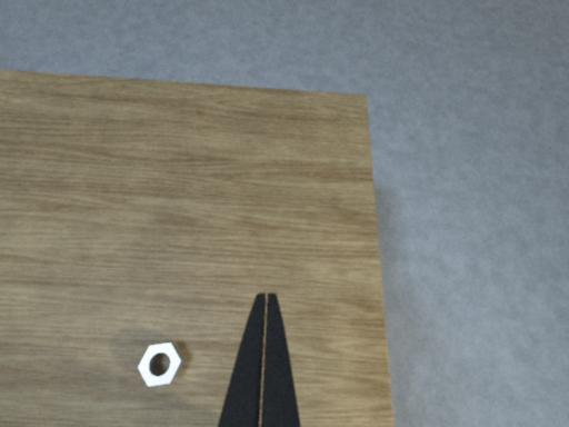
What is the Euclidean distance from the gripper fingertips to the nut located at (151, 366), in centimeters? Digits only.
25

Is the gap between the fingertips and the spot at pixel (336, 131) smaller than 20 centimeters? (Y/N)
N

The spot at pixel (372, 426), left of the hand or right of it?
right

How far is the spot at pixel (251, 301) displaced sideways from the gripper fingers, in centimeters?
left by 3

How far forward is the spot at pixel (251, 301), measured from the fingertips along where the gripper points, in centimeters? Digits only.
16

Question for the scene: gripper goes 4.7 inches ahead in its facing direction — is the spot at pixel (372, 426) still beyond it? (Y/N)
N

